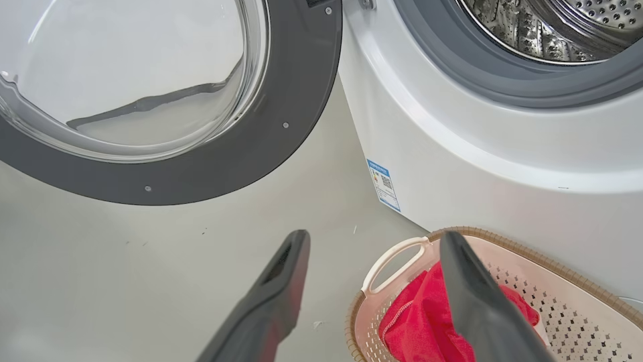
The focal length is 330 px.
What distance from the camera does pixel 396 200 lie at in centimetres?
64.8

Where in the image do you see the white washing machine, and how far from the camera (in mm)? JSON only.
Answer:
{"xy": [572, 166], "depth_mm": 298}

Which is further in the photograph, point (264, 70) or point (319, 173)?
point (319, 173)

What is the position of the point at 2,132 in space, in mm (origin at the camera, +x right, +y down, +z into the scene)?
(-372, -57, 411)

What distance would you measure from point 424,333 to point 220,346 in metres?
0.273

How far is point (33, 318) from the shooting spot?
868 millimetres

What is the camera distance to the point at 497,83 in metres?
0.328

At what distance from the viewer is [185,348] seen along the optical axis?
2.066 ft

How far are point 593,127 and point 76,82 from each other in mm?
538

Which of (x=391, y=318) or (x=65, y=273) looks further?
(x=65, y=273)

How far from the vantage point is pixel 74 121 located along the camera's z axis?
415 millimetres

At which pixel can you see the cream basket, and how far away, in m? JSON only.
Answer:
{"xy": [605, 348], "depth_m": 0.310}

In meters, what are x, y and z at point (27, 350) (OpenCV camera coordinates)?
(-0.673, 0.389, 0.787)

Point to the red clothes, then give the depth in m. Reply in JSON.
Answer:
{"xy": [431, 348], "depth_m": 0.287}

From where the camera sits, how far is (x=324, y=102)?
482 mm

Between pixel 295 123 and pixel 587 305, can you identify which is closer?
pixel 587 305

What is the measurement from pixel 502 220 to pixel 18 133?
0.605m

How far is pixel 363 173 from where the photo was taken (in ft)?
2.827

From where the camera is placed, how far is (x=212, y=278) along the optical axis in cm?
75.7

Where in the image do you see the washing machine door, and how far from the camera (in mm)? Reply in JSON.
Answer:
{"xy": [136, 66], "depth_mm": 400}

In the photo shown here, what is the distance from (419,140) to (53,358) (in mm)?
883
